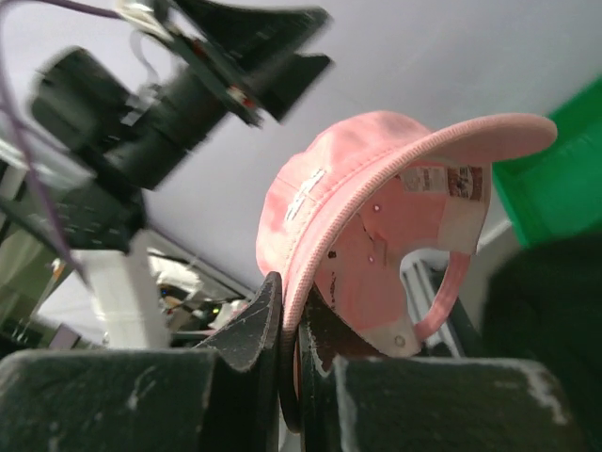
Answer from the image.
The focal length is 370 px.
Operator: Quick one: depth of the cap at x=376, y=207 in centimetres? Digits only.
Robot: 19.1
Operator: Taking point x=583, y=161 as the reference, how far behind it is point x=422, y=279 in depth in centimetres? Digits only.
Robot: 15.7
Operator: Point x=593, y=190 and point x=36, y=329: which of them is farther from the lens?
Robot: point x=36, y=329
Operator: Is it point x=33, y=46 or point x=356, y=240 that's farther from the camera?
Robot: point x=33, y=46
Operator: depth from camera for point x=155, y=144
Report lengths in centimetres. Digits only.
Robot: 31.0
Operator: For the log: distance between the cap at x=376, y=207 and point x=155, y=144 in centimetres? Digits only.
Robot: 21.0
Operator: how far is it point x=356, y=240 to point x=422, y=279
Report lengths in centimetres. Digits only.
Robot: 56.5
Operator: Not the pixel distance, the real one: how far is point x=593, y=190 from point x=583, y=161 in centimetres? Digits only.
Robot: 6.6
